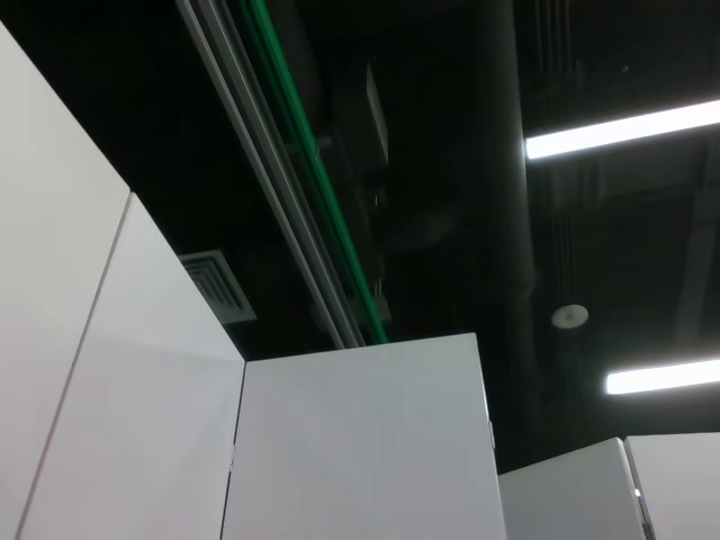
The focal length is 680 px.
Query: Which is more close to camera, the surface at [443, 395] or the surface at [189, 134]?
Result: The surface at [443, 395].
